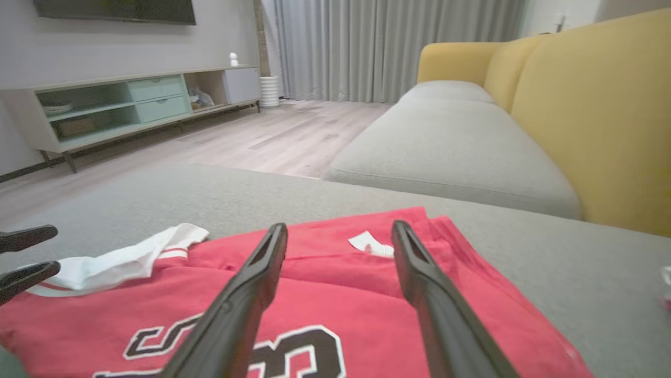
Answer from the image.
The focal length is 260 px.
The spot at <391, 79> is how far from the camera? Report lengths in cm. approx. 333.0 centimeters
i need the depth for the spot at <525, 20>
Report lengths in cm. approx. 247.1 centimeters
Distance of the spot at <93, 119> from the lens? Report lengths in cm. approx. 172.8 centimeters
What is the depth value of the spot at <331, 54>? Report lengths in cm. approx. 344.1 centimeters
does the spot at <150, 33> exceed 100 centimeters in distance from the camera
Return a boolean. true
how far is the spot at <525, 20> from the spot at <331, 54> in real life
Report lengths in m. approx. 2.179 meters
